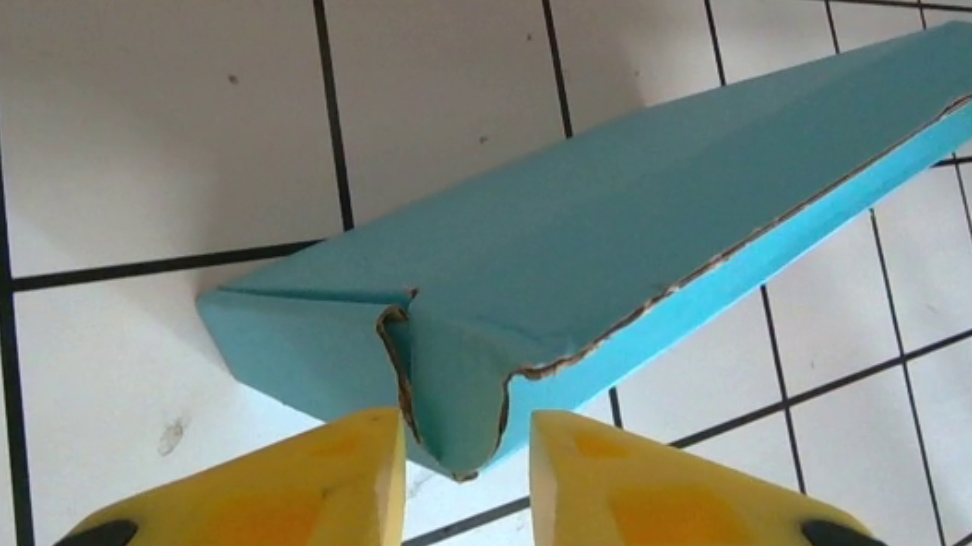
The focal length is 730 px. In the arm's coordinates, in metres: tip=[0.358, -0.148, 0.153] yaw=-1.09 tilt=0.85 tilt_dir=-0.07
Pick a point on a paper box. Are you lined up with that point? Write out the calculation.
Paper box: at (504, 297)
Spot straight below the gripper: (211, 391)
Offset right in the image ~ 0.012 m
Offset up in the image ~ 0.020 m
Image right, in the arm's axes = (cos(yaw), sin(yaw)) = (cos(-1.09), sin(-1.09)) = (0.462, -0.887)
Image up, in the arm's axes = (-sin(yaw), cos(yaw)) = (0.887, 0.462)
Move = offset right * image right + offset up * image up = 0.012 * (0.462, -0.887) + 0.020 * (0.887, 0.462) = (0.023, -0.001) m
New position = tip + move = (0.358, -0.148) + (0.023, -0.001) = (0.381, -0.149) m
Distance to move = sqrt(0.023**2 + (-0.001)**2) = 0.023 m
Lined up (within 0.02 m)? 0.023 >= 0.02, so no
